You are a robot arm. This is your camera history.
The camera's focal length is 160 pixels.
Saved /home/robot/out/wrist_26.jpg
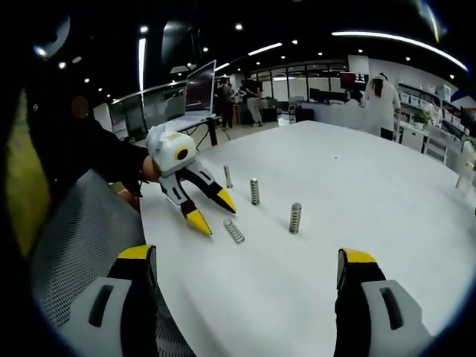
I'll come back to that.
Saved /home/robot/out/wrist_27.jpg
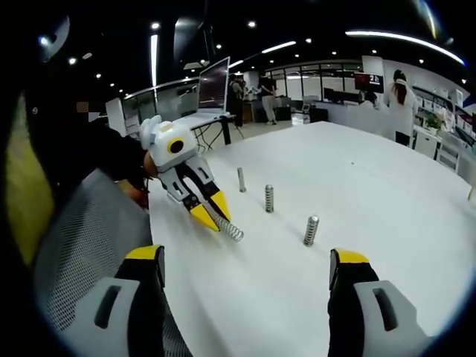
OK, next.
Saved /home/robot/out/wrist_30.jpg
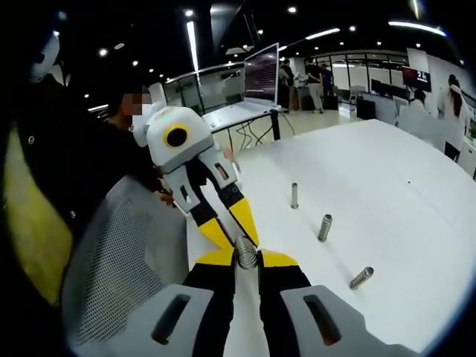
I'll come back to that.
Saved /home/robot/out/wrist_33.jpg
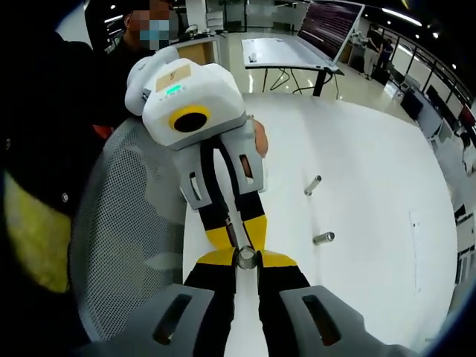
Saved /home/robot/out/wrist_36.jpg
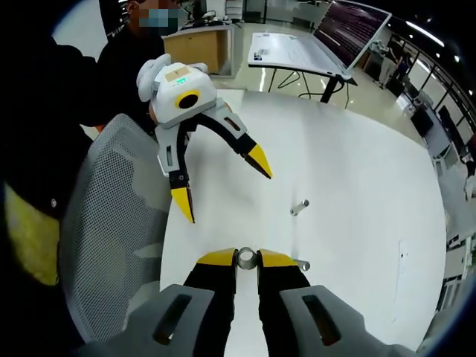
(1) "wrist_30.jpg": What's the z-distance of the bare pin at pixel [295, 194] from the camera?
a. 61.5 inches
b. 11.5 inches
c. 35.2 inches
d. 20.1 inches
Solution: b
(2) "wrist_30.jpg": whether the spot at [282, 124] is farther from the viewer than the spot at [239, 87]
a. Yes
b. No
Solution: b
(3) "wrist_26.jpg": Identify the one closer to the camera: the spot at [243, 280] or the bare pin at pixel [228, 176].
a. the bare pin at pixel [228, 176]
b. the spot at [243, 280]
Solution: b
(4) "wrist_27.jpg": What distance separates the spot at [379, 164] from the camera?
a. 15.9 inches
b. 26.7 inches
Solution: a
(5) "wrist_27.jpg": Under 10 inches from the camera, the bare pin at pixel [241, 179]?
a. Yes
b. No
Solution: b
